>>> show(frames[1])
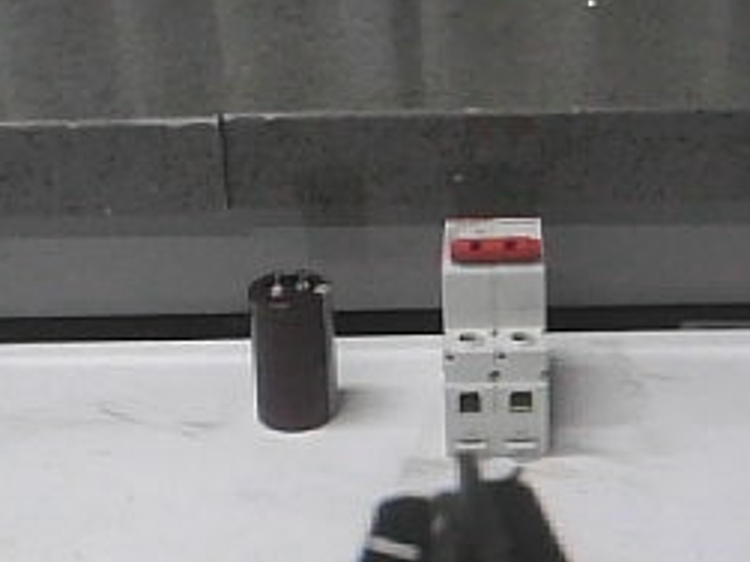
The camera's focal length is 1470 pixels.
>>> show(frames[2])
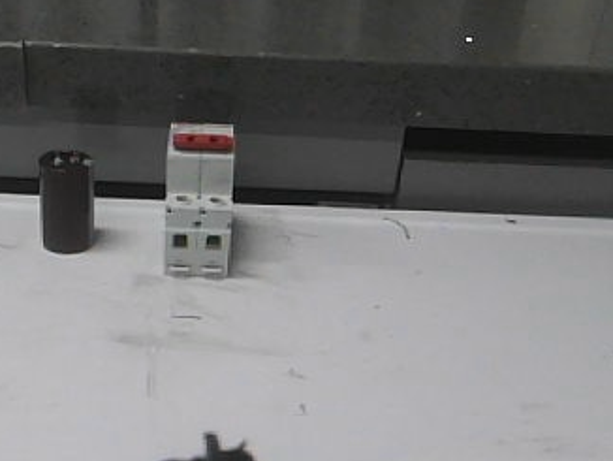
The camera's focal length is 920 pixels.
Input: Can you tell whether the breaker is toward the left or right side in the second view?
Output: Left.
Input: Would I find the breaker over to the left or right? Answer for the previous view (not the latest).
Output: Right.
